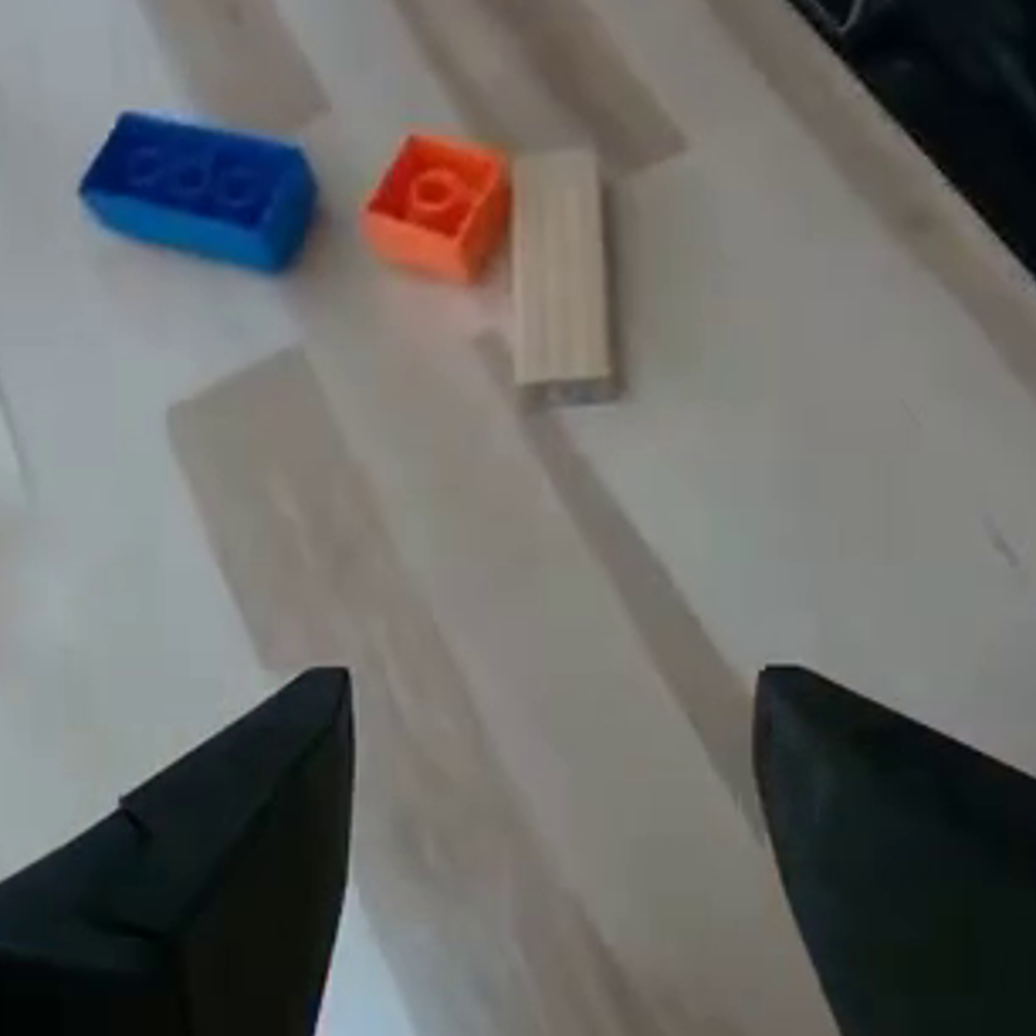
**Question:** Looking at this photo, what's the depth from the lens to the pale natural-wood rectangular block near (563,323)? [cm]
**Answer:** 29.6 cm

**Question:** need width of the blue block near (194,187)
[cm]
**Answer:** 3.7 cm

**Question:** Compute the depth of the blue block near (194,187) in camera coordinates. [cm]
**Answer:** 33.1 cm

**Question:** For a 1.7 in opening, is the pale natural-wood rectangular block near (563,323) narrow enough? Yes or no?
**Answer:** Yes

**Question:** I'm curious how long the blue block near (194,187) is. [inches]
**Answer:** 2.7 in

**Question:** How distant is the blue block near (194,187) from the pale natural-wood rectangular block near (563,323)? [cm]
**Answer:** 12.3 cm

